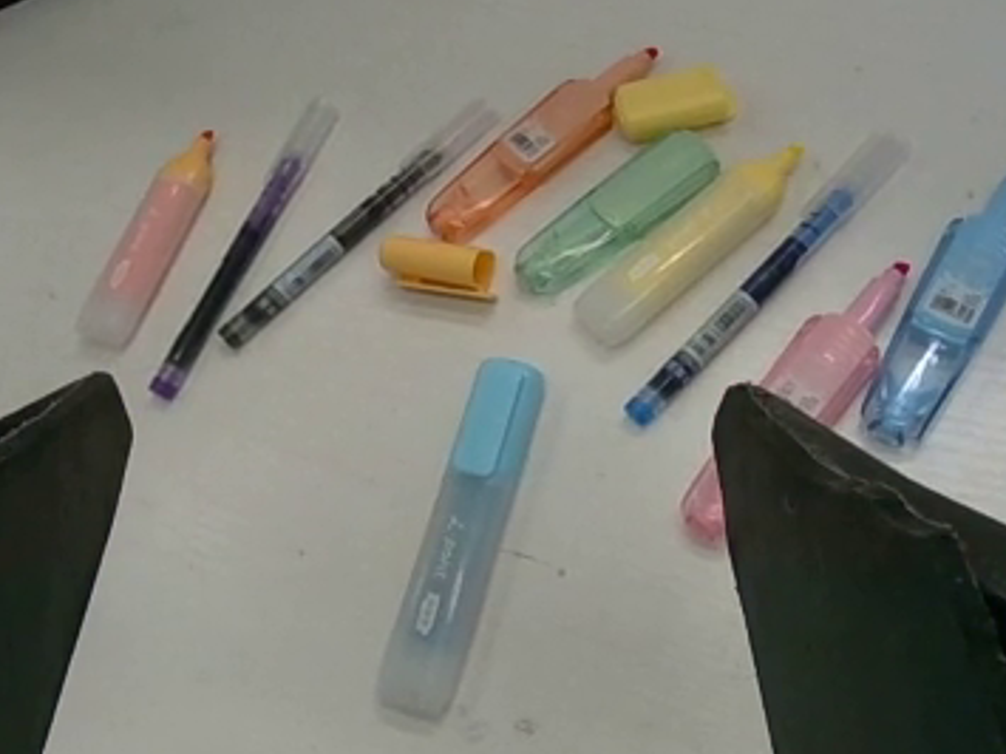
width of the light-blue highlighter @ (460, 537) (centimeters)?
2.5
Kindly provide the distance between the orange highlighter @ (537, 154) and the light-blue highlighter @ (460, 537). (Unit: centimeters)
15.0
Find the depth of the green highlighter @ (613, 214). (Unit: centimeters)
40.6
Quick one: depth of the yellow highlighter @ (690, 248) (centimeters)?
39.1
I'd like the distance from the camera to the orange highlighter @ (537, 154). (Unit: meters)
0.426
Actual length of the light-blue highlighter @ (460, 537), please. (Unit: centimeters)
12.1
